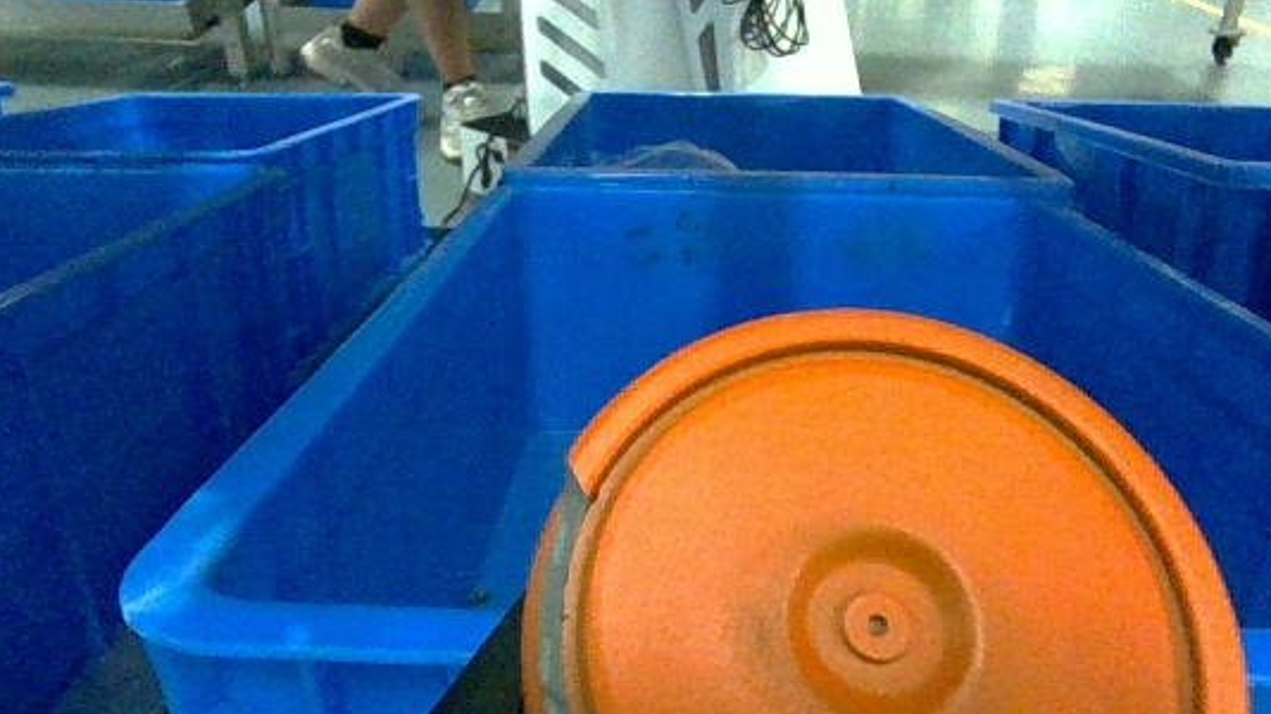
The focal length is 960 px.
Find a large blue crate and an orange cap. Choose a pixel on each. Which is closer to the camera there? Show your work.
Large blue crate: pixel (743, 139), depth: about 101.2 cm
Orange cap: pixel (886, 658), depth: about 6.2 cm
Compare the depths: 6.2 < 101.2
Closer to the camera: orange cap
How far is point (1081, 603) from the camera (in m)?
0.063
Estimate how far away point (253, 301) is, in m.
0.564
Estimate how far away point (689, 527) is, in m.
0.065
